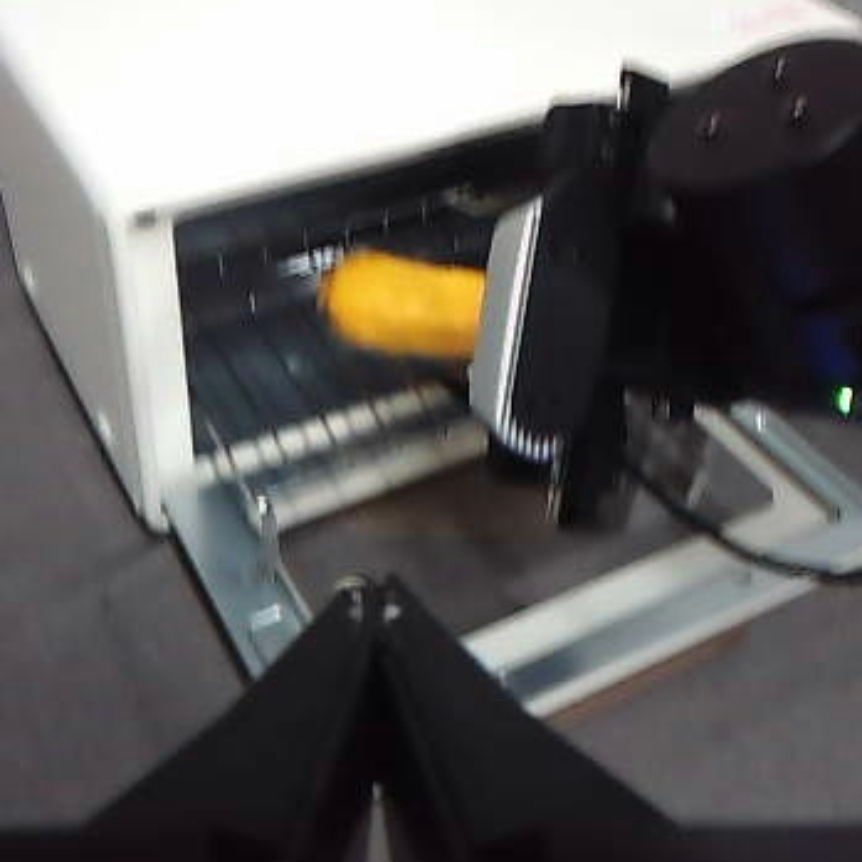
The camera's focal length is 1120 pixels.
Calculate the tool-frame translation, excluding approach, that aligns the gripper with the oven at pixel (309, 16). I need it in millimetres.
29 mm to the left; 51 mm up
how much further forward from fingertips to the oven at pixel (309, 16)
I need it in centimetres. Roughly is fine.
approximately 40 cm
